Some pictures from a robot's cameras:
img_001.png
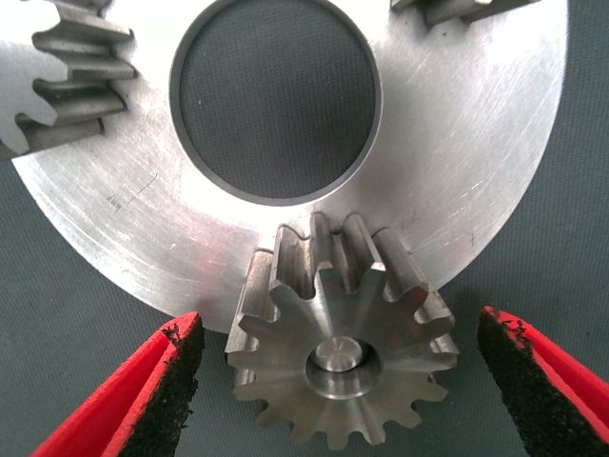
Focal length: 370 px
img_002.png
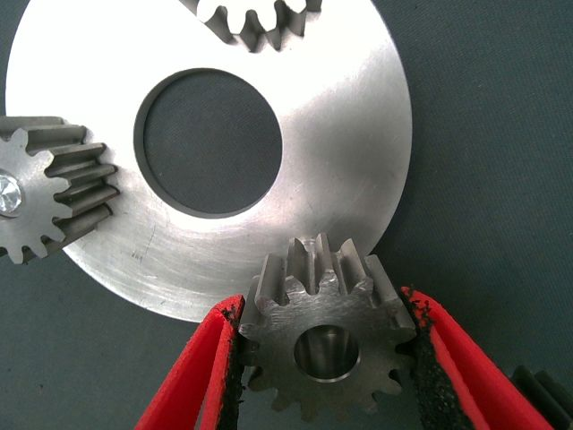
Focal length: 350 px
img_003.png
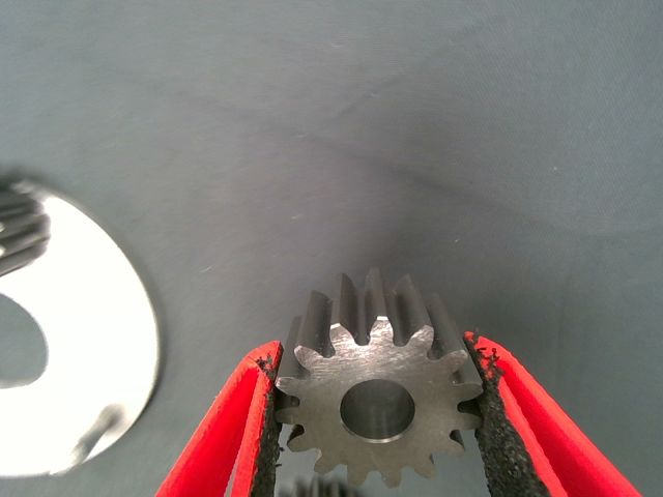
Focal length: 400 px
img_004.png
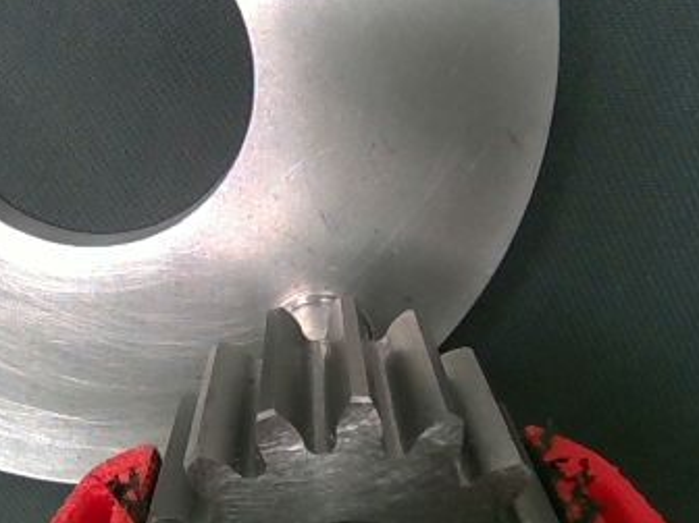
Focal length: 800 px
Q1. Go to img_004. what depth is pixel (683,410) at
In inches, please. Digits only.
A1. 5.8

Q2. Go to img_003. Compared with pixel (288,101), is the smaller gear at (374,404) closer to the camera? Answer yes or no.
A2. Yes

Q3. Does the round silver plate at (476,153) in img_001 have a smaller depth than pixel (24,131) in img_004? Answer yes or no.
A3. Yes

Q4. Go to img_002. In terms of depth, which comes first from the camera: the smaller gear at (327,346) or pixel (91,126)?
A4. smaller gear at (327,346)

